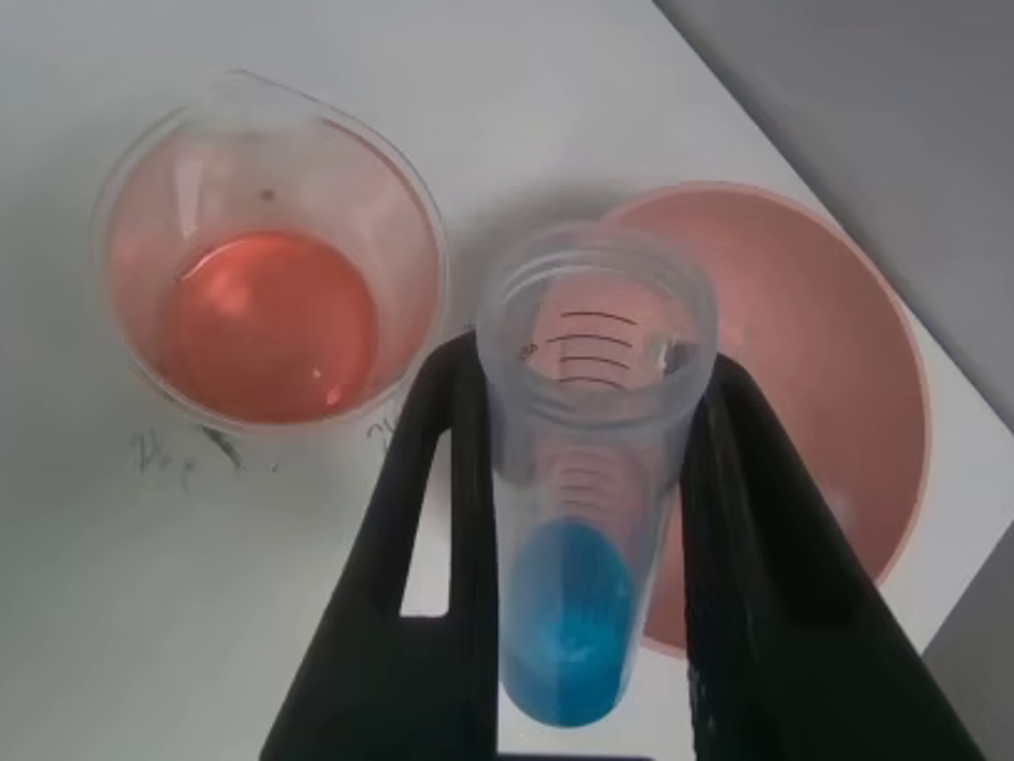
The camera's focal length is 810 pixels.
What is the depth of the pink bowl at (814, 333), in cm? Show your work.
Physical span ≈ 12.7 cm
Edges: (699, 185), (922, 489)
Span in the image = √((922 − 699)² + (489 − 185)²) = 377 px
Distance = focal length × physical span ÷ span in the image = 810 × 12.7 ÷ 377 = 27.3 cm
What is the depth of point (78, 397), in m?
0.262
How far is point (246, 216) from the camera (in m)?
0.281
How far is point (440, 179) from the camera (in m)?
0.304
